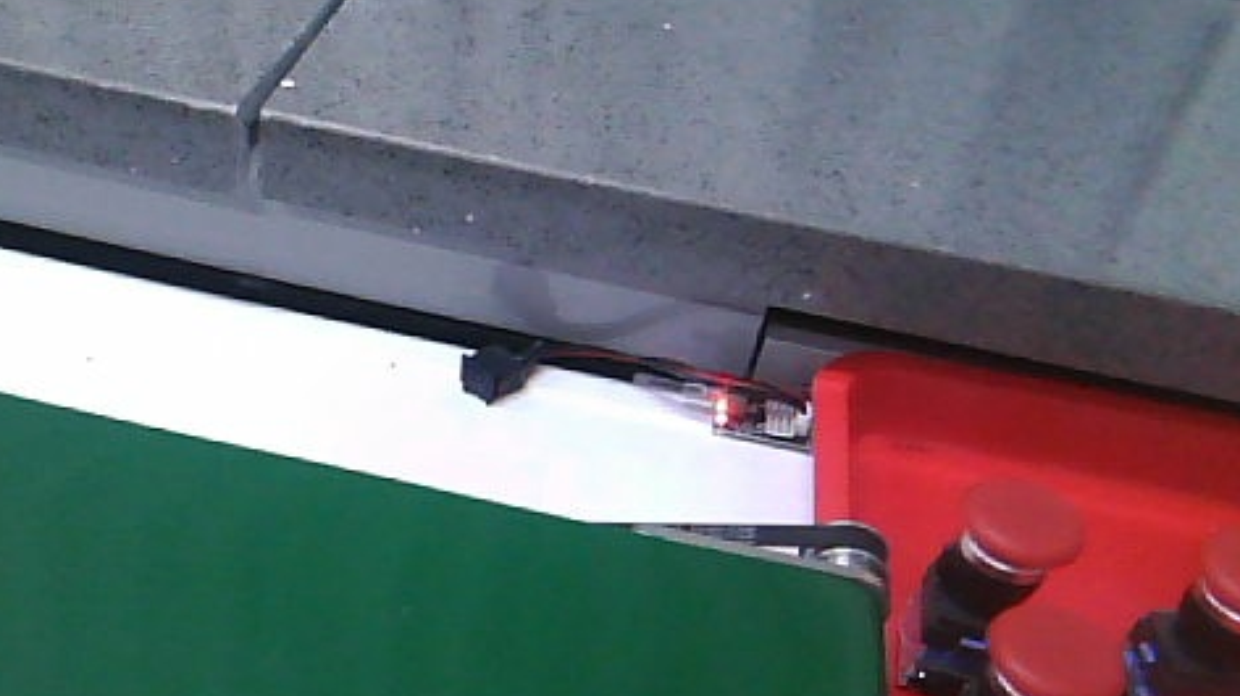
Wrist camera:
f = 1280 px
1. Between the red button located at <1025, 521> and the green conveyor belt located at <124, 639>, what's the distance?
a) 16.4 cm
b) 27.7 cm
b)
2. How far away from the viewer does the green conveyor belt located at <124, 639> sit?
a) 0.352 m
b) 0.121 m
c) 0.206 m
a)
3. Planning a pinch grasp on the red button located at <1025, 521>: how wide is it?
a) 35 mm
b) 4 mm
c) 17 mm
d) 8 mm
a)
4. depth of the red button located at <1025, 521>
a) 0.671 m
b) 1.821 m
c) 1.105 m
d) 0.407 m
d)
